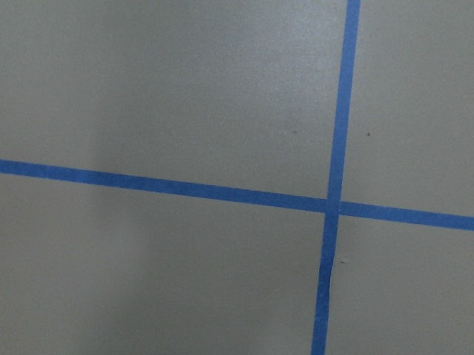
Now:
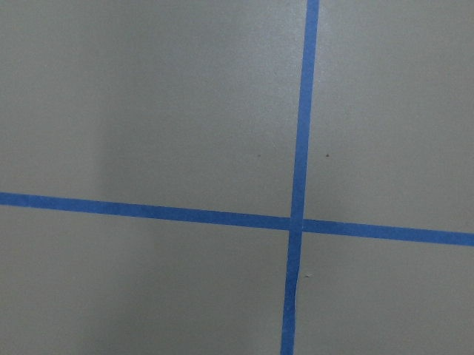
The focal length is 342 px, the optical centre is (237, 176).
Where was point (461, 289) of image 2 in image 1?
out of view
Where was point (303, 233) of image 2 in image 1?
[339, 216]
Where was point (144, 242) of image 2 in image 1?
[169, 220]
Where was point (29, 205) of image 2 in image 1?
[46, 177]
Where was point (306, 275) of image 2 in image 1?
[341, 261]
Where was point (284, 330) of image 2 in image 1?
[317, 319]
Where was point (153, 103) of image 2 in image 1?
[183, 72]
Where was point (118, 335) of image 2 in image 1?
[140, 318]
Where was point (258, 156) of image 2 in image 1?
[294, 132]
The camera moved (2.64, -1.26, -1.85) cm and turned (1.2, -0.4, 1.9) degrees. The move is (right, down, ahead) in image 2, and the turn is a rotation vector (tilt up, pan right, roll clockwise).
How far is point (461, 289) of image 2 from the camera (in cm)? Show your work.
Same point in image 1: out of view, so can't triangulate
Estimated depth ~ 26.6 cm
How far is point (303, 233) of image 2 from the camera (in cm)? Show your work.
Same point in image 1: (339, 216)
Lens distortion: small
With the camera's turn undone = (339, 216) rotated by (-1.2, 0.4, -1.9) degrees = (343, 220)
Disparity in x = 343 - 303 = 40 px
Pixels from centre = 343 - 237 = 106 px
Depth = (focal length * move right - pixels from centre * move ahead) / disparity = (342 * 2.64 - 106 * (-1.85)) / 40 = (902.88 - (-196.1)) / 40 = 1098.98 / 40 = 27.5 cm
